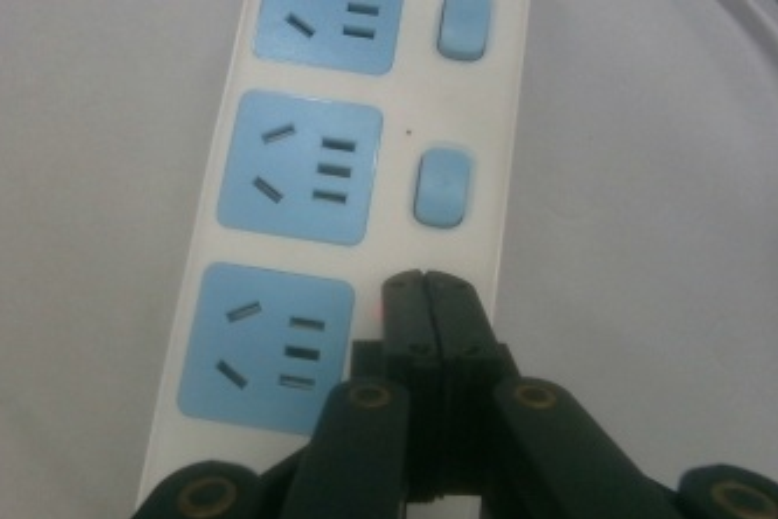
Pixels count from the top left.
Guess the length of the blue switch at column 445, row 164. Give it in meters. Just the number.
Answer: 0.019
Any idea how wide the blue switch at column 445, row 164 is in meters? Just the number.
Answer: 0.011
